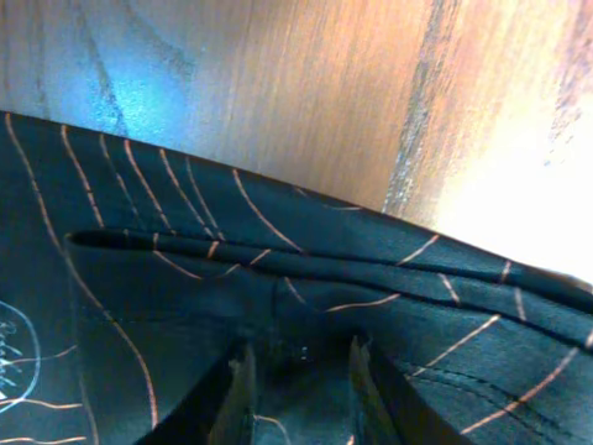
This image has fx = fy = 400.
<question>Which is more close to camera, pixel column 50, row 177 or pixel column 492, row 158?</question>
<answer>Pixel column 492, row 158.</answer>
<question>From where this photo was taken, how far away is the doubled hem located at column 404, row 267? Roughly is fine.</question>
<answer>89 millimeters.</answer>
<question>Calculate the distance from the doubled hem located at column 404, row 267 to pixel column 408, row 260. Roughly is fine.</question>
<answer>2 millimeters.</answer>
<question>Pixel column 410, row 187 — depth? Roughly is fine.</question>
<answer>87 millimeters.</answer>
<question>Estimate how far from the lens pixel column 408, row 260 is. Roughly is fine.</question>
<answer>89 millimeters.</answer>
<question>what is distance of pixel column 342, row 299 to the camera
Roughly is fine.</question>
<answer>90 millimeters.</answer>
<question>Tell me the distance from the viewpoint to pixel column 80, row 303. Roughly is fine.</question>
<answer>104 millimeters.</answer>
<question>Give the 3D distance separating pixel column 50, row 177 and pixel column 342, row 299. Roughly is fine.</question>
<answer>81 millimeters.</answer>
